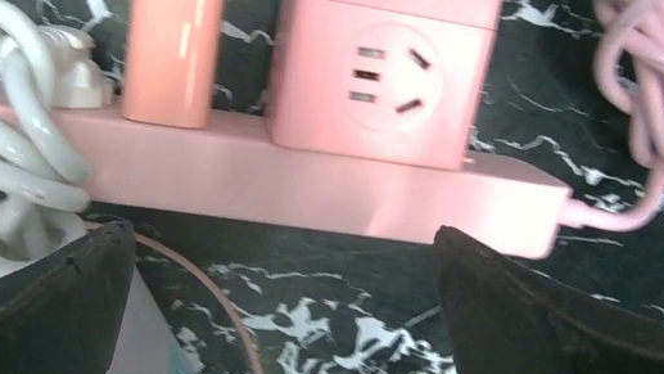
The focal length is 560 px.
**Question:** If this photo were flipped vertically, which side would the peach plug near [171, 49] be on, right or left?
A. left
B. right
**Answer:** A.

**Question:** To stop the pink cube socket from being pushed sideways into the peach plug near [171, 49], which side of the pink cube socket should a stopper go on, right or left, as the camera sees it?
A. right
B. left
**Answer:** B.

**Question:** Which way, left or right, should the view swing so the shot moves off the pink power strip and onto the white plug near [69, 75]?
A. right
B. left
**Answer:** B.

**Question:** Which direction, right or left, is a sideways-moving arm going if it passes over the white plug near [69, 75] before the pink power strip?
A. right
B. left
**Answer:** A.

